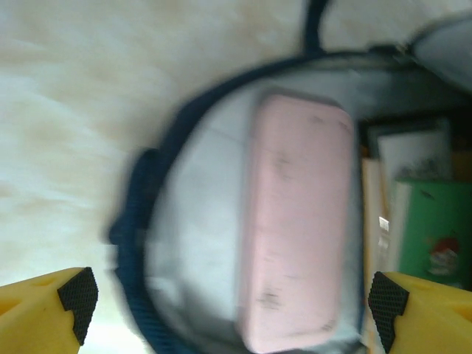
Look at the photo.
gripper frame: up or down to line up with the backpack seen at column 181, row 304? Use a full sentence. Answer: To aim directly at the backpack seen at column 181, row 304, the end effector must shift, in its own frame, down.
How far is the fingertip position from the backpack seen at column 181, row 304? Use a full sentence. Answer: From the end effector fingertips to the backpack seen at column 181, row 304 it is 0.163 metres.
